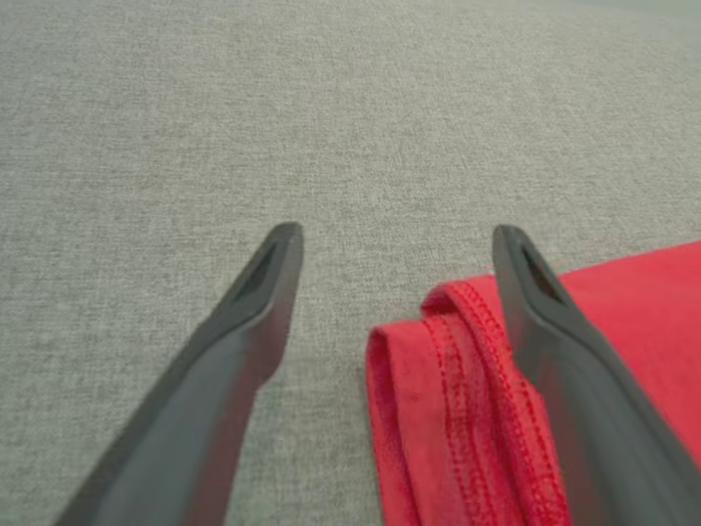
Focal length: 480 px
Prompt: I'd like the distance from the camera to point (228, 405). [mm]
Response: 74

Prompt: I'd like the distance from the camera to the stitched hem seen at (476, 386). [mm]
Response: 125

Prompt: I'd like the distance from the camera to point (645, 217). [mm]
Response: 196

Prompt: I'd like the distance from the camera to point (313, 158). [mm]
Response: 190

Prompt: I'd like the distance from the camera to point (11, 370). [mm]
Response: 133

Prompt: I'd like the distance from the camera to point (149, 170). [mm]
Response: 176

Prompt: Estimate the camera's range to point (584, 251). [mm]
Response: 181

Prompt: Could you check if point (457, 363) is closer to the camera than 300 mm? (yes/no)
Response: yes

